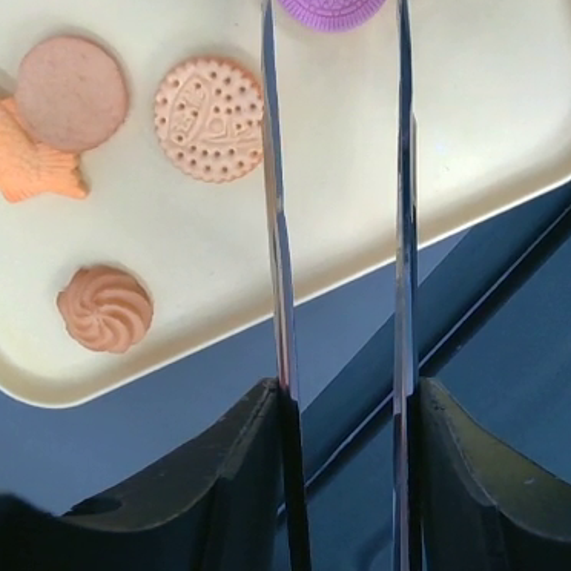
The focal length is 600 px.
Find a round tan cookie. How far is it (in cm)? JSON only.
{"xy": [72, 99], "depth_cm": 23.2}
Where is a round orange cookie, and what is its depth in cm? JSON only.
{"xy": [209, 99], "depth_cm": 23.2}
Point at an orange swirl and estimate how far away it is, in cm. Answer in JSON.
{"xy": [103, 306], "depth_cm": 26.6}
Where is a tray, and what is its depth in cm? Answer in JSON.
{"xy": [516, 68], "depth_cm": 23.5}
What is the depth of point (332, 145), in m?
0.249
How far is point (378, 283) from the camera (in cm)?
27.8
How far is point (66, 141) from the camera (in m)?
0.236
